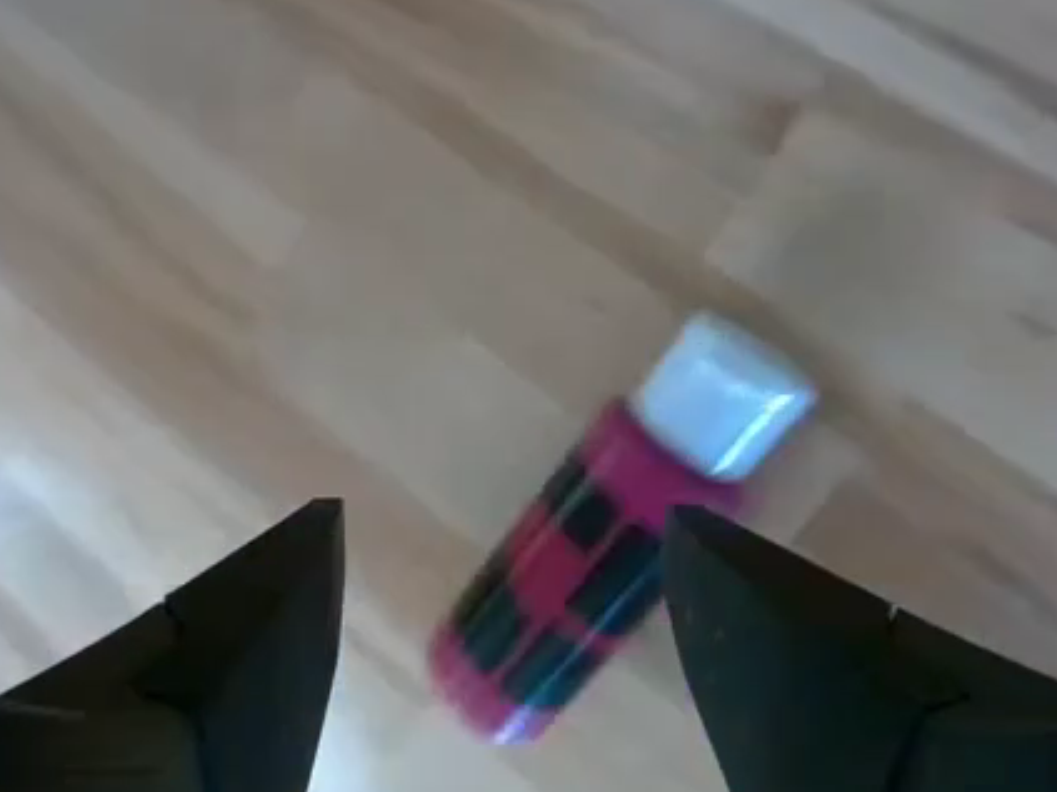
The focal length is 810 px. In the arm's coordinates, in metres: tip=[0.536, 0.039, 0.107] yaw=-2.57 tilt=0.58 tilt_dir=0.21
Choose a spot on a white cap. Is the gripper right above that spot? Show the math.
White cap: pixel (725, 396)
Spot straight below the gripper: (649, 465)
Offset right in the picture ≈ 0.013 m
Offset up in the picture ≈ 0.014 m
Picture right, in the arm's axes = (cos(yaw), sin(yaw)) = (cos(-2.57), sin(-2.57)) = (-0.841, -0.541)
Picture up, in the arm's axes = (-sin(yaw), cos(yaw)) = (0.541, -0.841)
Move = offset right × picture right + offset up × picture up = 0.013 × (-0.841, -0.541) + 0.014 × (0.541, -0.841) = (-0.003, -0.019) m
Goal = tip + move = (0.536, 0.039) + (-0.003, -0.019) = (0.533, 0.020) m
Length of the move = √((-0.003)² + (-0.019)²) = 0.019 m
Lined up (within 0.02 m)? 0.019 < 0.02, so yes
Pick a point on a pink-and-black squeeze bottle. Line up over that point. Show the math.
Pink-and-black squeeze bottle: pixel (563, 590)
Spot straight below the gripper: (649, 465)
Offset right in the picture ≈ -0.016 m
Offset up in the picture ≈ -0.027 m
Picture right, in the arm's axes = (cos(yaw), sin(yaw)) = (cos(-2.57), sin(-2.57)) = (-0.841, -0.541)
Picture up, in the arm's axes = (-sin(yaw), cos(yaw)) = (0.541, -0.841)
Move = offset right × picture right + offset up × picture up = -0.016 × (-0.841, -0.541) + (-0.027) × (0.541, -0.841) = (-0.001, 0.031) m
Goal = tip + move = (0.536, 0.039) + (-0.001, 0.031) = (0.535, 0.070) m
Length of the move = √((-0.001)² + 0.031²) = 0.031 m
Lined up to begin with (within 0.02 m)? 0.031 ≥ 0.02, so no
